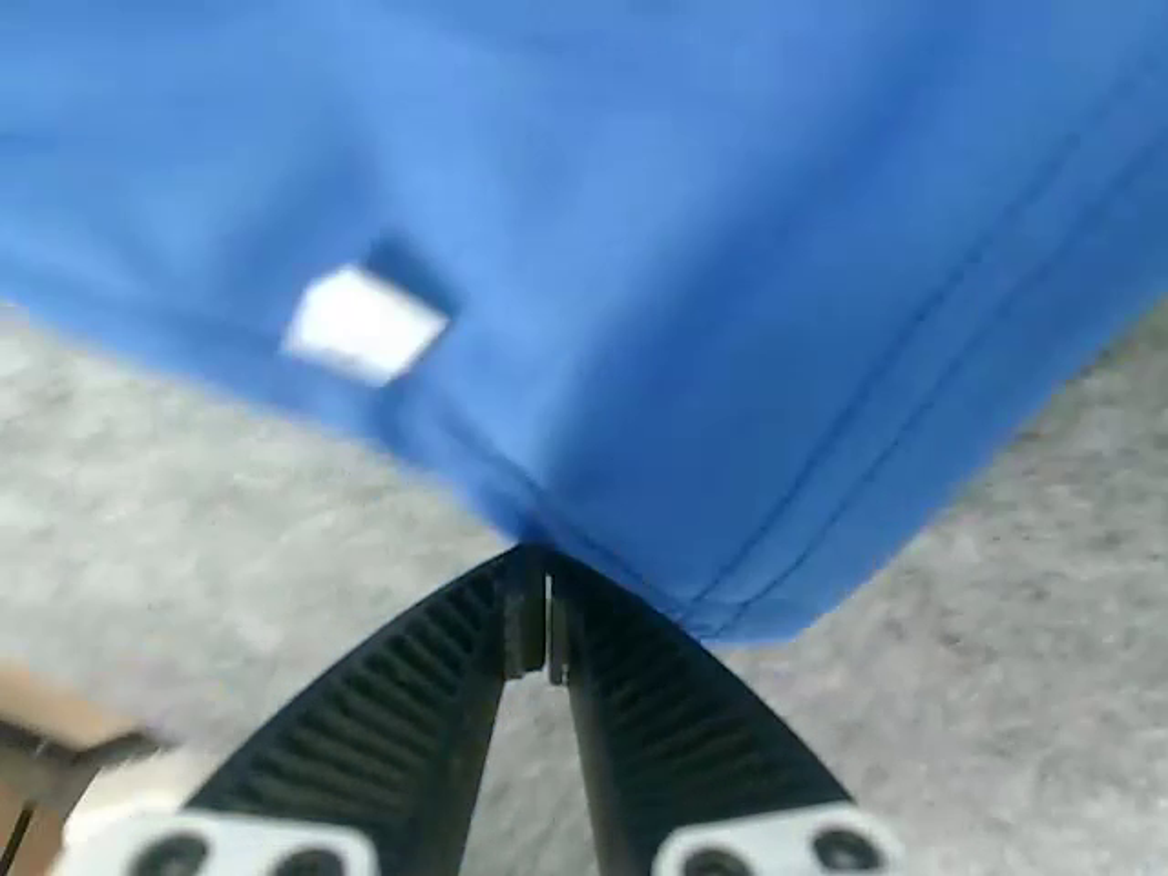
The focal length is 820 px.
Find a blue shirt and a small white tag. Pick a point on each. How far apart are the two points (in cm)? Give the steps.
Blue shirt: at (694, 256), depth ≈ 10.4 cm
Small white tag: at (362, 327), depth ≈ 11.8 cm
Gap in the image plane ≈ 4.7 cm
Depth gap = 11.8 - 10.4 = 1.4 cm
Straight-line distance = √(gap in the image plane² + depth gap²) = √(4.7² + 1.4²) = 4.9 cm
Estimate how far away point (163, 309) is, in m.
0.119
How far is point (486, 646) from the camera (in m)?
0.109
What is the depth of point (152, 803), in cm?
20.3
